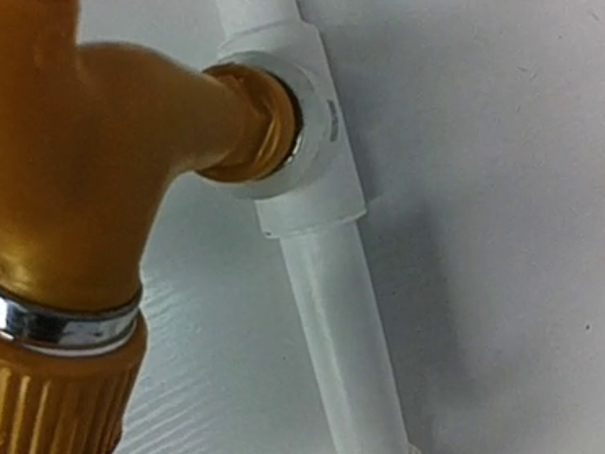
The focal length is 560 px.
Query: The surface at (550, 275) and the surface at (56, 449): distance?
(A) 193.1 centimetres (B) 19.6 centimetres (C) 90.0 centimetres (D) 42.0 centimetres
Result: B
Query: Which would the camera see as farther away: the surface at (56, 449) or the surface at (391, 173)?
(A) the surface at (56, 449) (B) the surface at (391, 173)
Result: B
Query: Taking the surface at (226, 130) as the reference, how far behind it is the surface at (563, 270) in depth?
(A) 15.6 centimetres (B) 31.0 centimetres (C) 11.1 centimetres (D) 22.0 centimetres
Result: C
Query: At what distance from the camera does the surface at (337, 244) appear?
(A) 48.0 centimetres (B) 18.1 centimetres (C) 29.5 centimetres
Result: B
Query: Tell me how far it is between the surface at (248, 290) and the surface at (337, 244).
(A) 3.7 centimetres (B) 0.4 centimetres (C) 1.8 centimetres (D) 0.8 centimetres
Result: A
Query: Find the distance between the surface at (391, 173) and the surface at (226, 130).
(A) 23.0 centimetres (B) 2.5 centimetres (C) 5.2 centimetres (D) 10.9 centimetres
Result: D
